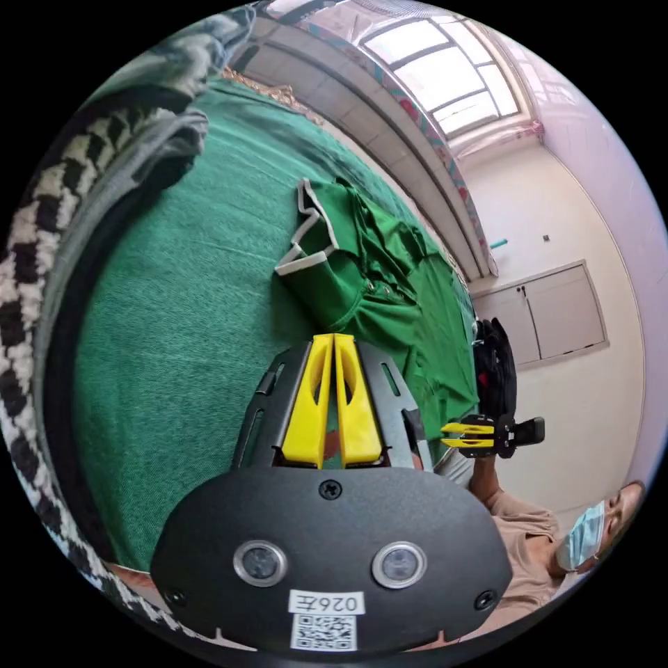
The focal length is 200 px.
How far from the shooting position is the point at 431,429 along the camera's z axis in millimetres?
424

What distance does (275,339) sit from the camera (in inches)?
9.21

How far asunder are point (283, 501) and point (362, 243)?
408mm

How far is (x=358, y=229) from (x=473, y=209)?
2.433m

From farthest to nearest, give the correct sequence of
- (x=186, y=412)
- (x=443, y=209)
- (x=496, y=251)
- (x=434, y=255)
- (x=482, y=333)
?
(x=496, y=251) > (x=443, y=209) > (x=482, y=333) > (x=434, y=255) > (x=186, y=412)

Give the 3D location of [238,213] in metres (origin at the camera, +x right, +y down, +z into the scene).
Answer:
(-0.141, -0.181, 0.226)

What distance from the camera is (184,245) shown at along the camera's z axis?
0.171 metres

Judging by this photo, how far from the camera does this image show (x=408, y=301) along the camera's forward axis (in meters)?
0.479

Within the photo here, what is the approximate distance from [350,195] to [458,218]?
7.998 feet

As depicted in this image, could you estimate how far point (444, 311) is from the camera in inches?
30.11

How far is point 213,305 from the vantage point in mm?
188

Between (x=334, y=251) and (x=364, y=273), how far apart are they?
0.099 meters

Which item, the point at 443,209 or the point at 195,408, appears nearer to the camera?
the point at 195,408

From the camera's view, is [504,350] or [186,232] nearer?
[186,232]

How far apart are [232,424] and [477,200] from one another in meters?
5.157

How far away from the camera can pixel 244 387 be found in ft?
0.638

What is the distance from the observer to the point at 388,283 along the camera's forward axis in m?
0.431

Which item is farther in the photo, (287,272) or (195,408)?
(287,272)

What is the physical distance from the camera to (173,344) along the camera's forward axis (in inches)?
5.96

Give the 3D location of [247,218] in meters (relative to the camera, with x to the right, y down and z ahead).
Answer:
(-0.129, -0.177, 0.235)

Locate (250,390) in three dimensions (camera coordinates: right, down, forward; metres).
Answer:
(-0.094, 0.055, 0.198)

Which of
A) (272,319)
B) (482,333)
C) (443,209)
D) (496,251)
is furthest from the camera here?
(496,251)

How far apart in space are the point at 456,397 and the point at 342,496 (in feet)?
2.815
